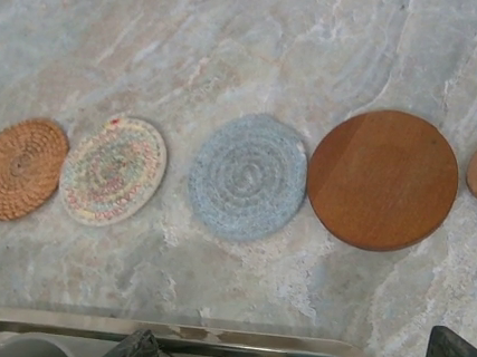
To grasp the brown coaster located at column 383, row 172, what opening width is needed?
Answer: ~10.7cm
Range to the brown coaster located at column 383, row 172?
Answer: ~32.1cm
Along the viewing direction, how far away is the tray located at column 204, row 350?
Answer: ~31.4cm
